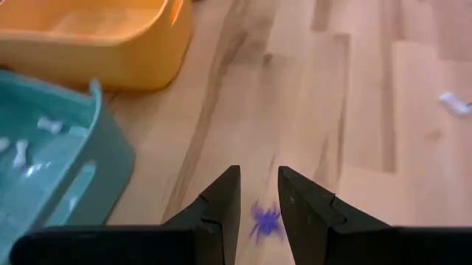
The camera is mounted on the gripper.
> From the camera's viewpoint, on which side of the small white bone at pixel (22, 143) is the small purple spider at pixel (268, 224) located: left or right?
right
> With the camera's leftward direction counted as positive, is the sideways correction the gripper needs to line up with the small white bone at pixel (22, 143) positive or negative?
positive
